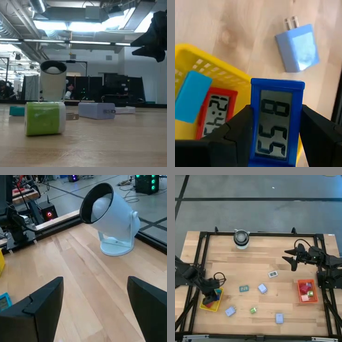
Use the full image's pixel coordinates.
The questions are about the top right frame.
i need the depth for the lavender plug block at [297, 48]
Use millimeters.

About 201 mm.

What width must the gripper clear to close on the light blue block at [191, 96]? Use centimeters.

It measures about 1.8 cm.

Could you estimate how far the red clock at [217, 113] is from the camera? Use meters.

Roughly 0.159 m.

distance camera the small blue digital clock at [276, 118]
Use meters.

Looks like 0.093 m.

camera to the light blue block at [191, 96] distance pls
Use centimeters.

It's about 10.8 cm away.

